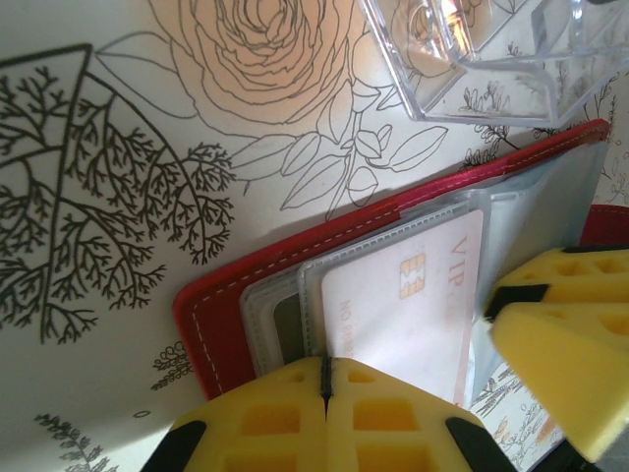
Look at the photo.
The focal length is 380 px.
Input: Along the viewing direction, how far away is the card holder seen at 206,309? Reply in plain English.
Output: From the viewpoint of this photo, the card holder seen at 206,309 is 8cm away.
Input: Is the closest approach of the TCP's axis to the pale credit card within 1cm? (Y/N)
Output: N
Input: Tool tip moves 3cm along its heading. Still short of the pale credit card afterwards? (Y/N)
Output: N
Input: To center the gripper on the card holder seen at 206,309, go left or right? Reply in plain English.
Output: The side of the gripper that the card holder seen at 206,309 is on is the left.
